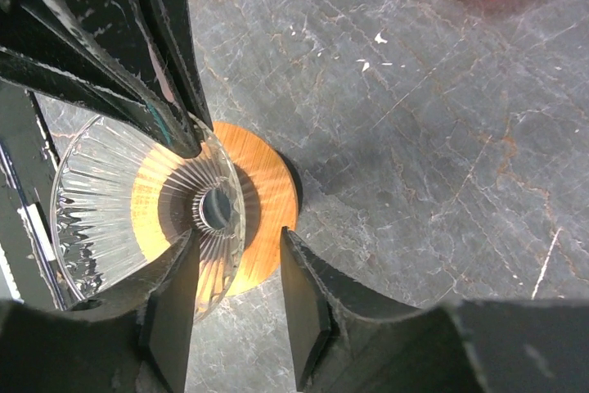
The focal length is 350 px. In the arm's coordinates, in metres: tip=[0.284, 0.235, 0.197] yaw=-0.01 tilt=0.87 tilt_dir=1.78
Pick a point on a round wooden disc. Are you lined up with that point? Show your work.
Round wooden disc: at (266, 179)
Going straight down, the gripper lands at: (261, 225)
Gap right in the picture ≈ 0.003 m
Gap up in the picture ≈ 0.025 m
Picture right, in the arm's axes = (cos(yaw), sin(yaw)) = (cos(-0.01), sin(-0.01)) = (1.000, -0.010)
Picture up, in the arm's axes = (-sin(yaw), cos(yaw)) = (0.010, 1.000)
Move = gap right × picture right + gap up × picture up = 0.003 × (1.000, -0.010) + 0.025 × (0.010, 1.000) = (0.003, 0.025) m
Goal = tip + move = (0.284, 0.235) + (0.003, 0.025) = (0.287, 0.260) m
Distance to move = √(0.003² + 0.025²) = 0.025 m
Lined up (within 0.02 m)? 0.025 ≥ 0.02, so no
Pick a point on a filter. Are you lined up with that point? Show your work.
Filter: at (136, 194)
Going straight down, the gripper lands at: (261, 225)
Gap right in the picture ≈ -0.070 m
Gap up in the picture ≈ 0.016 m
Picture right, in the arm's axes = (cos(yaw), sin(yaw)) = (cos(-0.01), sin(-0.01)) = (1.000, -0.010)
Picture up, in the arm's axes = (-sin(yaw), cos(yaw)) = (0.010, 1.000)
Move = gap right × picture right + gap up × picture up = -0.070 × (1.000, -0.010) + 0.016 × (0.010, 1.000) = (-0.070, 0.017) m
Goal = tip + move = (0.284, 0.235) + (-0.070, 0.017) = (0.214, 0.252) m
Distance to move = √((-0.070)² + 0.017²) = 0.072 m
Lined up (within 0.02 m)? 0.072 ≥ 0.02, so no
